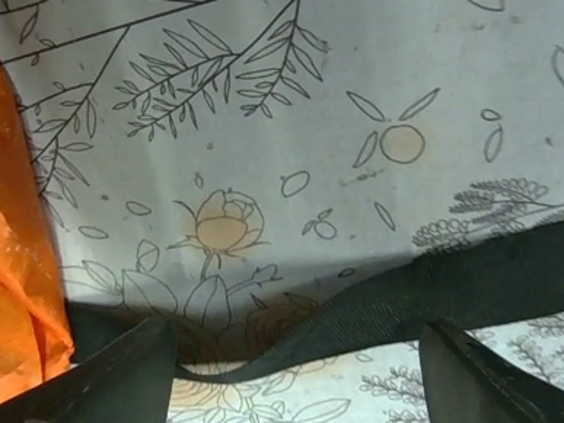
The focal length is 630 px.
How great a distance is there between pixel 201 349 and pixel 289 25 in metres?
0.096

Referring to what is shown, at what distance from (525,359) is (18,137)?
136mm

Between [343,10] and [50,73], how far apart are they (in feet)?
0.210

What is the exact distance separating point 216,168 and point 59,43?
0.042 meters

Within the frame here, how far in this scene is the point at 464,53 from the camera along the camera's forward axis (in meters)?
0.122

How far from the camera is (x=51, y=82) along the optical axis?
0.458 ft

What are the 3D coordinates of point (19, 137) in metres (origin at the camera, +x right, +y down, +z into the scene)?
(-0.059, -0.016, 0.144)

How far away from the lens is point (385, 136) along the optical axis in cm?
13.4

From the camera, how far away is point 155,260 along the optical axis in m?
0.163

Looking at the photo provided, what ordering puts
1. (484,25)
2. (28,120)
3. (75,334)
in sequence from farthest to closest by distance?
1. (75,334)
2. (28,120)
3. (484,25)

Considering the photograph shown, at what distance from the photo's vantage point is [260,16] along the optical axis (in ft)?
0.409

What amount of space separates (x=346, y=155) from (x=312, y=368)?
0.224ft

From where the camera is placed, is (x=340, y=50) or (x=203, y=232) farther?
(x=203, y=232)

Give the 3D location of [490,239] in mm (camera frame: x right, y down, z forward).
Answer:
(48, 7, 144)

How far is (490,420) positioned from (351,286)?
0.226ft

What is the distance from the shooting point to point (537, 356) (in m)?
0.161

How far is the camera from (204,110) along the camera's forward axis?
0.138 metres

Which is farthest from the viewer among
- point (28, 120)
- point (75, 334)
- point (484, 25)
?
point (75, 334)

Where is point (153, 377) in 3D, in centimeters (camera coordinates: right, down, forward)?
(-2.6, 3.3, 12.5)

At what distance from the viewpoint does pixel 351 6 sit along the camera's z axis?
0.397 feet

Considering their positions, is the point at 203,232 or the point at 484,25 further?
the point at 203,232

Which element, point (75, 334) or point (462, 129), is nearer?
point (462, 129)

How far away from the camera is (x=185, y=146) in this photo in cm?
14.3
